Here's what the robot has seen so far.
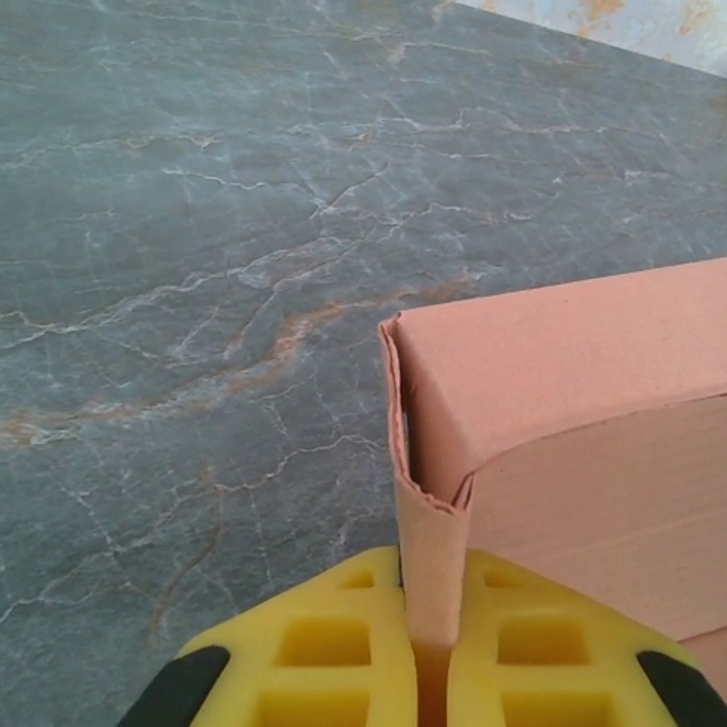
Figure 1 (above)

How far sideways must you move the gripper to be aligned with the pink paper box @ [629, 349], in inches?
Right by 1.0 inches
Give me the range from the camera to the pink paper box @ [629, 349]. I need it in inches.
3.0 inches
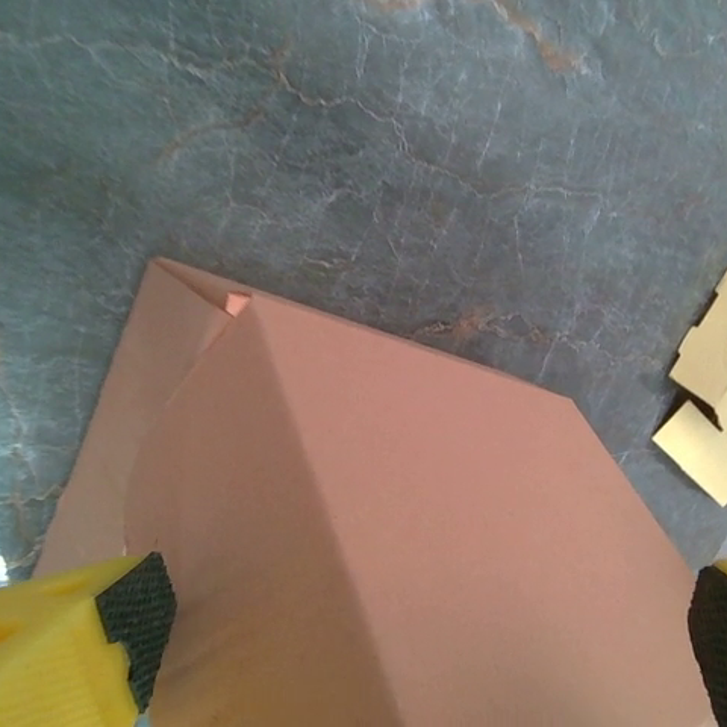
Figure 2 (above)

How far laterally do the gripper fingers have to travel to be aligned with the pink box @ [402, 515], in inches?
Left by 0.2 inches
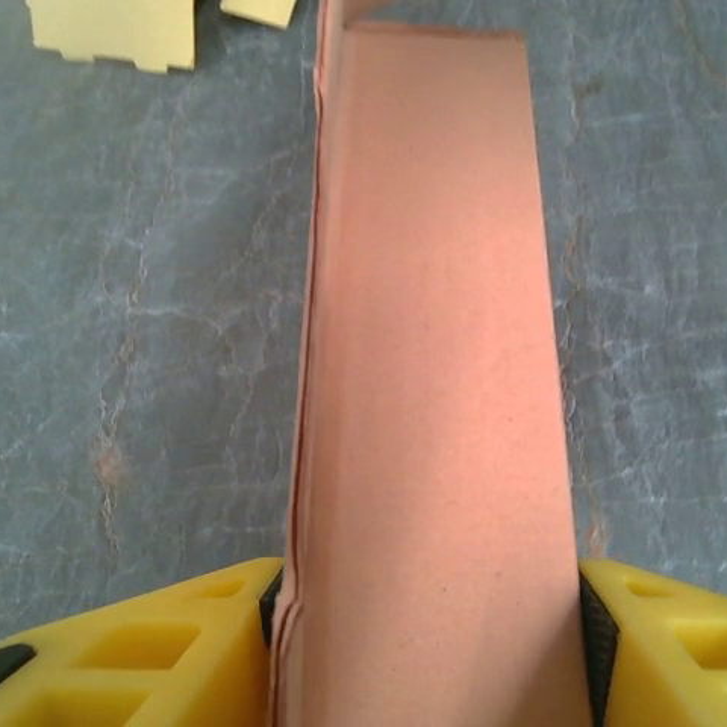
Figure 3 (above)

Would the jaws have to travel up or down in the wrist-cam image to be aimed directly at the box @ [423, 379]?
Up
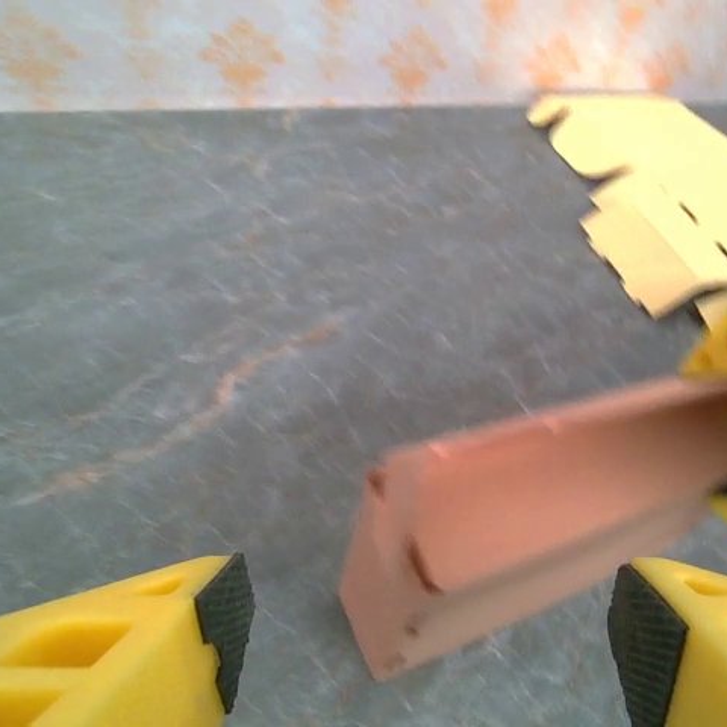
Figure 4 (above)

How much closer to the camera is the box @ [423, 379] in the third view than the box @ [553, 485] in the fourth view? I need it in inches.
3.0 inches
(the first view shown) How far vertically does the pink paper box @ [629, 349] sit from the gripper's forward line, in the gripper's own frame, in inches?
Up by 1.6 inches
